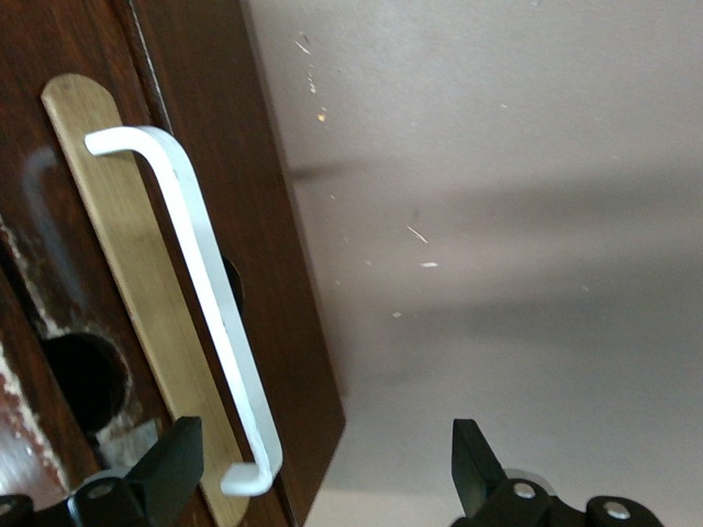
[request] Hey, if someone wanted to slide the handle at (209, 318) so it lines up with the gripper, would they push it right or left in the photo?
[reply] right
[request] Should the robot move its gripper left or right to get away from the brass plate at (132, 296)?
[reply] right
